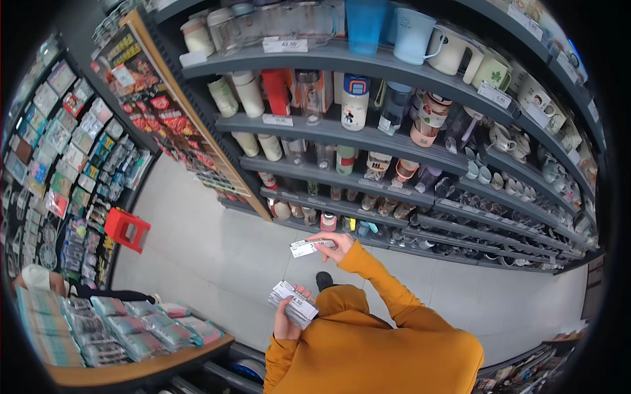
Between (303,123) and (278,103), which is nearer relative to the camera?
(278,103)

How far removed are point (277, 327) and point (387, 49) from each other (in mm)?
694

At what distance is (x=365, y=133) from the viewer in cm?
57.0

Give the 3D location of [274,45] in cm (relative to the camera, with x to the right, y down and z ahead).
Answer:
(-6.5, -33.6, 33.5)

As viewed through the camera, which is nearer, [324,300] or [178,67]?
[178,67]

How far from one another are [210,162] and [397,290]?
0.807 m

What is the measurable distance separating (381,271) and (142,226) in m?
2.349

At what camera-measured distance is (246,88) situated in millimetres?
533

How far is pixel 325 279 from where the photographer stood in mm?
1415

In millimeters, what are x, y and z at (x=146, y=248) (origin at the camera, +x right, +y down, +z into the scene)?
(-1721, 510, 1653)

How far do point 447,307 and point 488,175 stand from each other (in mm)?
1229

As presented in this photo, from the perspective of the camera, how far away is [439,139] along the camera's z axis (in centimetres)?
55.4

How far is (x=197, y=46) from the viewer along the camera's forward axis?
365mm

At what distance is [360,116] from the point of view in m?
0.511

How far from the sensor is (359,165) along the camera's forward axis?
0.812 meters

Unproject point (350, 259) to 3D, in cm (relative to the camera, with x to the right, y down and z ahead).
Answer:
(9.5, 11.9, 39.3)

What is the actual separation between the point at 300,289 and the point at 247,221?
4.333 feet

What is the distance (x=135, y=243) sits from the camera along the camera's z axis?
64.75 inches

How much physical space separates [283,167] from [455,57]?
2.587 ft

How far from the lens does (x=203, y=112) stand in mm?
599
